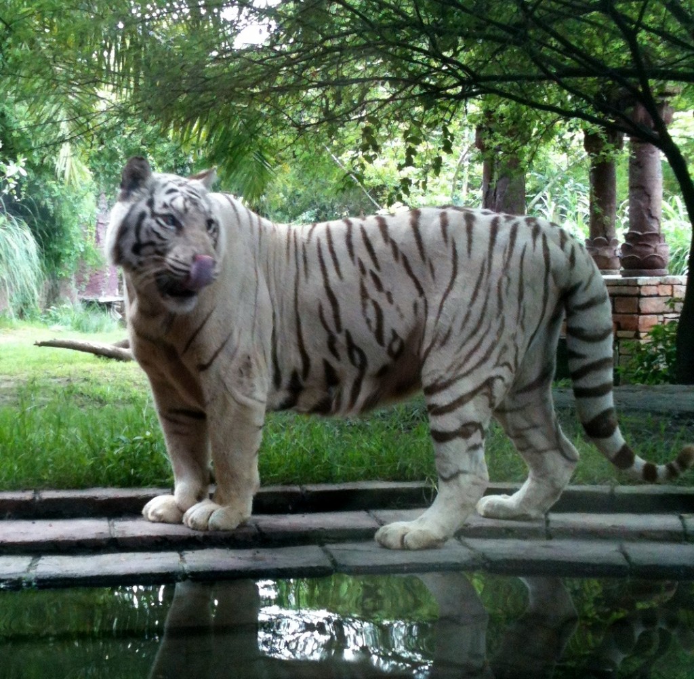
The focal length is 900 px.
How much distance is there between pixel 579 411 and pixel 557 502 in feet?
2.10

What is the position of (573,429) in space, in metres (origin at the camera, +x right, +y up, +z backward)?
(1.30, -0.52, -5.15)

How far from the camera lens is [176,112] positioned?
5.20m

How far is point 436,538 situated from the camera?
3.62m

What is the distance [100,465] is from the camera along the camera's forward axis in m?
4.32

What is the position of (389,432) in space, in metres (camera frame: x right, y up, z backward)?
(0.24, -0.53, -5.12)

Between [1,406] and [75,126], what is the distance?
1.94 m

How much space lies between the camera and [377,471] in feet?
14.6

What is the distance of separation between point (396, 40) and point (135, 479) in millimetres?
2640

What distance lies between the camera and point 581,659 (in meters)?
2.51

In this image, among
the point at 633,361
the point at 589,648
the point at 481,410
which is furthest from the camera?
the point at 633,361

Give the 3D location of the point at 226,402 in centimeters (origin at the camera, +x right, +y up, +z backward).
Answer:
(-48, -25, -361)

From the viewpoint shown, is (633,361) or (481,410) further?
(633,361)

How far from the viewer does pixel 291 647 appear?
2555 mm

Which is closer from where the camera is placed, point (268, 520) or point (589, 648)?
point (589, 648)

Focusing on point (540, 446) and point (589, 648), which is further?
point (540, 446)

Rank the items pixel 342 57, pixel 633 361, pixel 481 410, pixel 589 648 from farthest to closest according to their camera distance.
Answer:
pixel 633 361
pixel 342 57
pixel 481 410
pixel 589 648

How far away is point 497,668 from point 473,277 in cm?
176

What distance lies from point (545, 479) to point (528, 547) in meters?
0.41

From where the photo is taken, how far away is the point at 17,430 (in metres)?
4.73

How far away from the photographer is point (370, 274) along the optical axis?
3.86 metres

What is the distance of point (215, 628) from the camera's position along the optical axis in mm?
2707

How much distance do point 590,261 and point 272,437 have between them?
1.96 m
